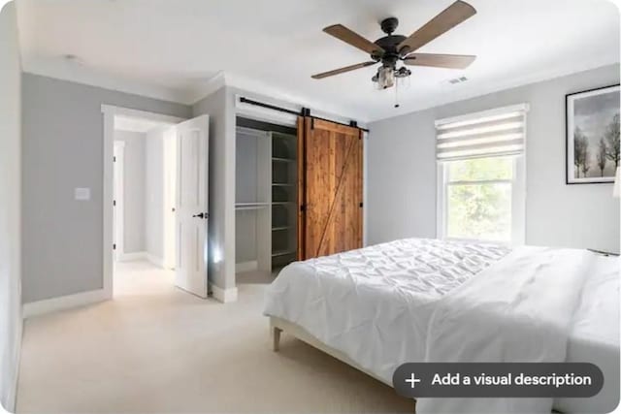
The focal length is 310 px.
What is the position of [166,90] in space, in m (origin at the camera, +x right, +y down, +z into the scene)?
(-1.76, -1.42, 3.80)

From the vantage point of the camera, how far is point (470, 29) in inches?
97.0

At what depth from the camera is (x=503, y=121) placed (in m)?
3.64

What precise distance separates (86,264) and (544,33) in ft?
15.8

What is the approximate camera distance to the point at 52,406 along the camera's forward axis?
5.54ft

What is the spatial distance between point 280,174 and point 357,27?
10.3 ft

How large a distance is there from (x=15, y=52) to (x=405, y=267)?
295 cm

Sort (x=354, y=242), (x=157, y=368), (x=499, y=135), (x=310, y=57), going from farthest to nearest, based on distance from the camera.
(x=354, y=242), (x=499, y=135), (x=310, y=57), (x=157, y=368)

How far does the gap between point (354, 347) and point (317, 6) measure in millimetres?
2217

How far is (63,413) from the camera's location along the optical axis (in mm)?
1633

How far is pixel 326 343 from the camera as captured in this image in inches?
71.6

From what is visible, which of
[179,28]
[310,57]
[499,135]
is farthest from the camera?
[499,135]

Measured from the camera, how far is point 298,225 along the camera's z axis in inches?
167

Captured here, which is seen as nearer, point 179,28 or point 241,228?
point 179,28

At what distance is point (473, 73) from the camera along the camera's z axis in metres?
3.35

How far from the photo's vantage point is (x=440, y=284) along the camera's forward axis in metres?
1.74

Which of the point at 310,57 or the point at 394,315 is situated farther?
the point at 310,57

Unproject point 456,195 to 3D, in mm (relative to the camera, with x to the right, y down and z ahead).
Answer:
(1919, -153, 4098)

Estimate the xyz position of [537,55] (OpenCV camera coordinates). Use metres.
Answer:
(2.14, -1.43, 2.94)

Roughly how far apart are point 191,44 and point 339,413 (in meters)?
2.95

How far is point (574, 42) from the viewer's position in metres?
2.69

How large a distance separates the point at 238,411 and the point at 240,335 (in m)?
0.95

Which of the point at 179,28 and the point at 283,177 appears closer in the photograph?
the point at 179,28
